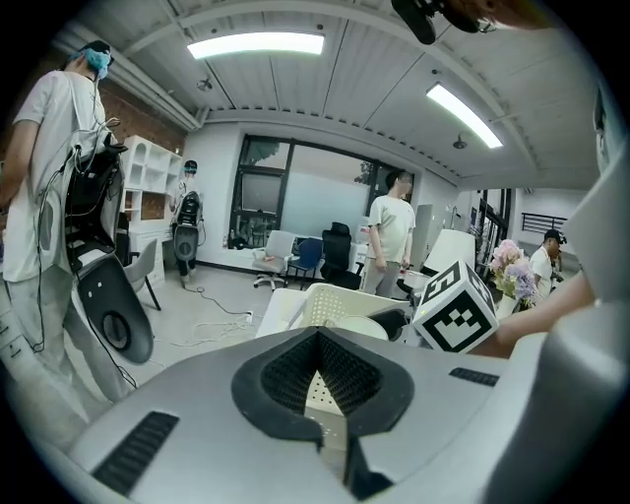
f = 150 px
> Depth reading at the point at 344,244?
Depth: 2.10 m.
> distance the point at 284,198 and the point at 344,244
Roughly 1.44 m.
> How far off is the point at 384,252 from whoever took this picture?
It's 1.35 m away.
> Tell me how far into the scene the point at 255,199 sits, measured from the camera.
Estimated at 2.63 m.
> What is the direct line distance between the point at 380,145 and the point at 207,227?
Just about 3.41 m.
